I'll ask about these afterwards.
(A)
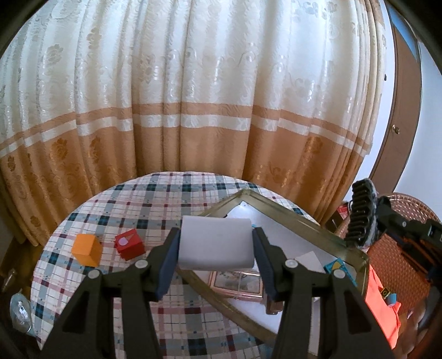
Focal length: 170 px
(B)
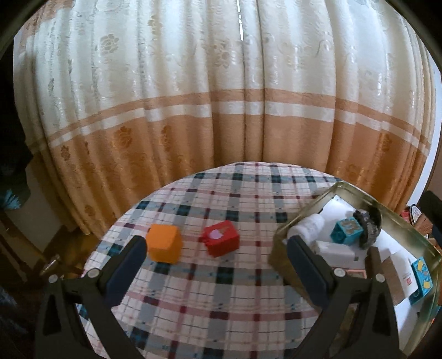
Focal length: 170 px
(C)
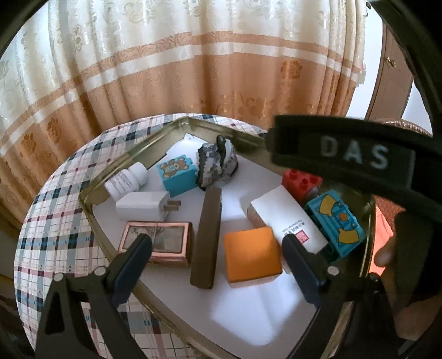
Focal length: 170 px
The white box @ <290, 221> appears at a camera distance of 13.9 cm.
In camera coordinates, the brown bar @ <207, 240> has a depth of 13.9 cm.
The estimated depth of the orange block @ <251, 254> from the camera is 11.4 cm.
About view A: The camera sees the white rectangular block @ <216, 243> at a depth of 11.0 cm.
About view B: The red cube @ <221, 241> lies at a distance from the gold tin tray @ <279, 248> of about 7.1 cm.
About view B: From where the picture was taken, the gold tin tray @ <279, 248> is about 17.2 cm away.
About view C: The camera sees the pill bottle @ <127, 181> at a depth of 18.4 cm.
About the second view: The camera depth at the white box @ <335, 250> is 15.5 cm.
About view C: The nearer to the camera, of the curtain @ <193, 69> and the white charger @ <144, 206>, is the white charger.
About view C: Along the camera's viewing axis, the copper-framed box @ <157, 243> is 14.4 cm out.
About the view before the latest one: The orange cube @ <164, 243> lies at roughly 19.5 cm from the camera.
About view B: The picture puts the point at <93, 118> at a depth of 46.0 cm.
